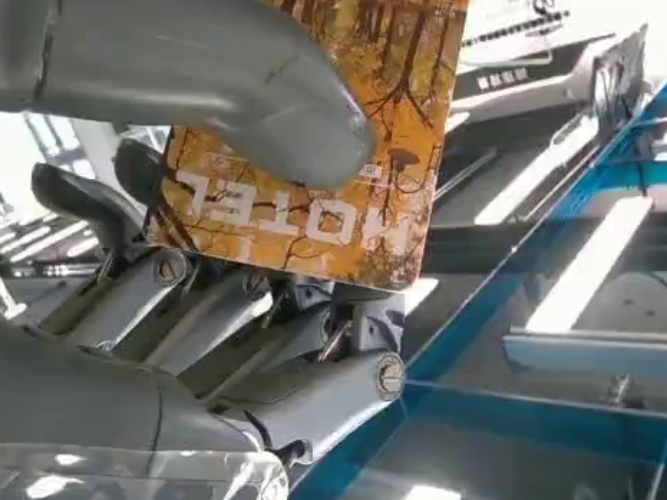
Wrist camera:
The camera's distance to pixel (6, 143) comes out to 13.2 ft.
Out of pixel (499, 121) and pixel (634, 224), the one further from the camera is pixel (499, 121).
A string stretched from pixel (365, 449) to pixel (422, 368) would measure 1.4 ft.
